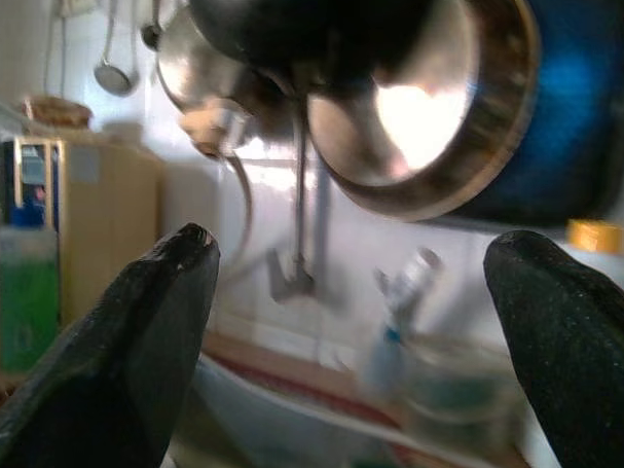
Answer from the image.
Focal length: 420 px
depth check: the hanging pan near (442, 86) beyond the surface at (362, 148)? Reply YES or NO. NO
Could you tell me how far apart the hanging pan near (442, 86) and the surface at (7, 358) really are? 22.5 inches
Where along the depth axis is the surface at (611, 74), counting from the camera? 13.5 inches
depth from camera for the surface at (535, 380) 3.1 inches
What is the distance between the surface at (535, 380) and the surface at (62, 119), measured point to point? 30.9 inches
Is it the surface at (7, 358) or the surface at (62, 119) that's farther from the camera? the surface at (62, 119)
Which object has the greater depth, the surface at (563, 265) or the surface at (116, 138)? the surface at (116, 138)
